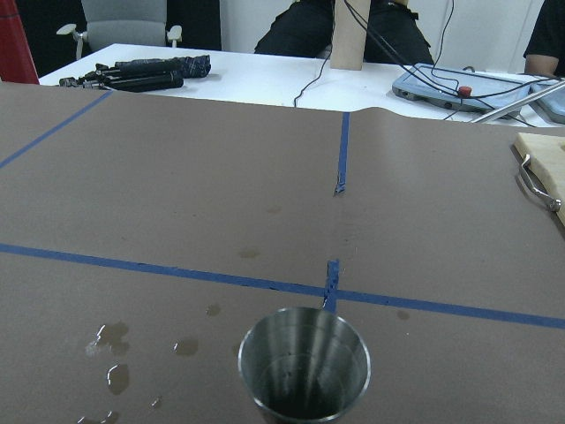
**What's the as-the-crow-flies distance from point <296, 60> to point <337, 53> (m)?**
0.140 m

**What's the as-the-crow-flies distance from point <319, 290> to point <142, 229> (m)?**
0.182 m

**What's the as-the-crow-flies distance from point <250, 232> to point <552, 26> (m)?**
1.439 m

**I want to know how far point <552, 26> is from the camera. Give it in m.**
1.322 m

